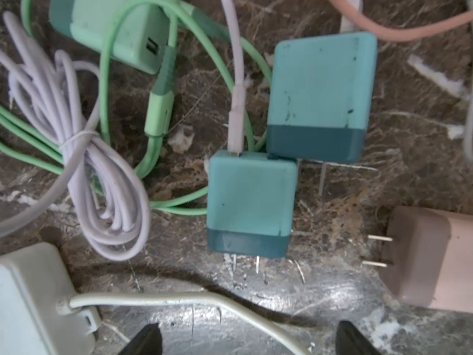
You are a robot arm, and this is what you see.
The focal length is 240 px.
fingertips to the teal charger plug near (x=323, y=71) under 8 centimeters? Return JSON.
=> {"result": false}
